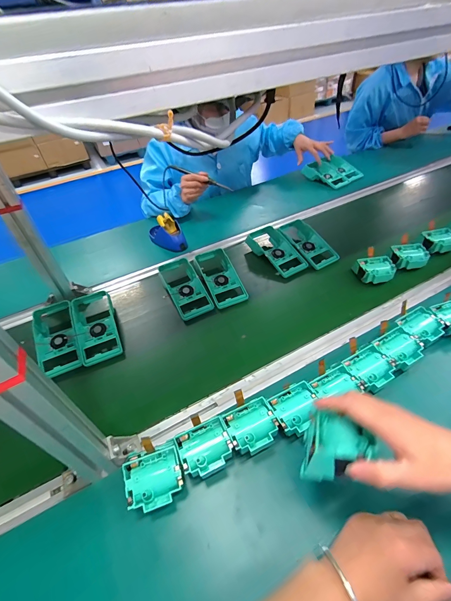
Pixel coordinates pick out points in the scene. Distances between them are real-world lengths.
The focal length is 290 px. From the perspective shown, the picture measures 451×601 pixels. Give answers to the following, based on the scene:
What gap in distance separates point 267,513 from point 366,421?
0.186 metres

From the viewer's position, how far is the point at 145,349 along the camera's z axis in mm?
624

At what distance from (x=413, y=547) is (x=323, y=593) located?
0.102 metres

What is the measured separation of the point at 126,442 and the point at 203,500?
0.495ft

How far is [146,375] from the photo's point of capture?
57.9 centimetres

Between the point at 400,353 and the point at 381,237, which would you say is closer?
the point at 400,353

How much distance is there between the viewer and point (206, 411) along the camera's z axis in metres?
0.500

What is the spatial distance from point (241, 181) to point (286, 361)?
876 millimetres

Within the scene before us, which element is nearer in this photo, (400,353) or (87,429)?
(87,429)

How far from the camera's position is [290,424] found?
0.428 meters

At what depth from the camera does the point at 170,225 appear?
890mm

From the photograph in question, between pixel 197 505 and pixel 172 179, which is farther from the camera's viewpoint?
pixel 172 179

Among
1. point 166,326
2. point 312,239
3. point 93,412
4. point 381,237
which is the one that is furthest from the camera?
point 381,237

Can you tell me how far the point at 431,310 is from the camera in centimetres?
56.3

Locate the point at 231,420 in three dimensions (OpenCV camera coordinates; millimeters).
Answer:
(10, 182, 442)

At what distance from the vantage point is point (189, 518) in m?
0.388

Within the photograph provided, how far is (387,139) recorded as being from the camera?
140.6 centimetres

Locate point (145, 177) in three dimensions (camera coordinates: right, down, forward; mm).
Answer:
(-289, -446, 1056)

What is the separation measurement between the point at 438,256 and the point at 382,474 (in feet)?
2.201

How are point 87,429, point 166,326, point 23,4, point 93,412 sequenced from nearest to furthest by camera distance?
1. point 23,4
2. point 87,429
3. point 93,412
4. point 166,326

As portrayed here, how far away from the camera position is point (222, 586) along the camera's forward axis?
343 mm

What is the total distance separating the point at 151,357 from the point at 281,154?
1.056m

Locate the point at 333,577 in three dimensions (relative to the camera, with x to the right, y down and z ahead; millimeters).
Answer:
(109, 280, 296)
